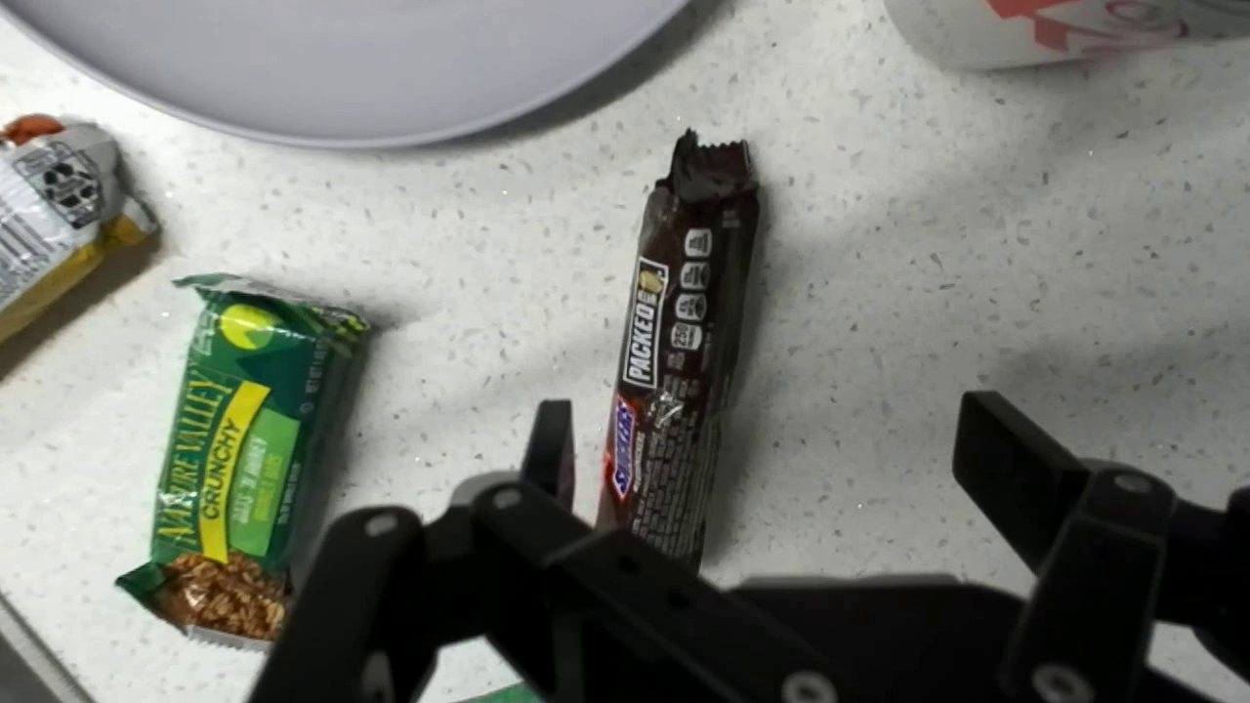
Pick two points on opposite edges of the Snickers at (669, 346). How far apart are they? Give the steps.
Physical span ≈ 3.3 cm
Edge pixels: (622, 339), (738, 358)
Apparent span = sqrt((738 - 622)^2 + (358 - 339)^2) = 118 px
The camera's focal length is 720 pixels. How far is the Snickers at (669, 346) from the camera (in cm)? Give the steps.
Depth = focal length * physical span / apparent span = 720 * 3.3 / 118 = 20.1 cm
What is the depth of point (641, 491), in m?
0.202
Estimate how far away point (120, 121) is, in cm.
20.7
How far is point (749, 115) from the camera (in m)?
0.197
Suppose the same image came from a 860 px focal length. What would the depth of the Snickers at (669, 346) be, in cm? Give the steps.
Depth = focal length * physical span / apparent span = 860 * 3.3 / 118 = 24.1 cm
